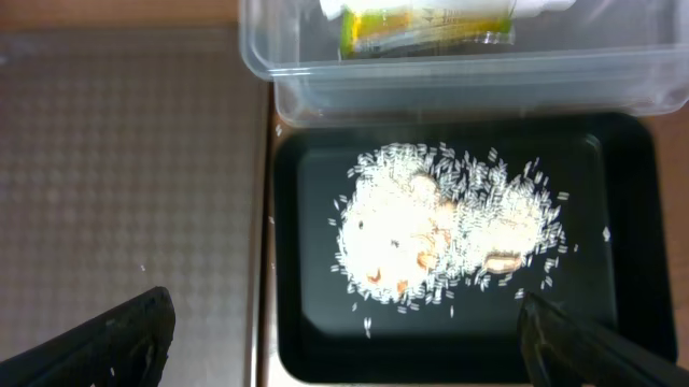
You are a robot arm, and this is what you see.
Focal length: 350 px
Question: How far in front of the end effector tip, along its axis, is the black tray at pixel (426,347)?
Answer: approx. 132 mm

Question: If I wanted my jaws lined up with the black tray at pixel (426,347), how far would I slide sideways?
Answer: right 68 mm

Question: need the TCP aimed at the black tray at pixel (426,347), camera frame up or down?
Answer: down

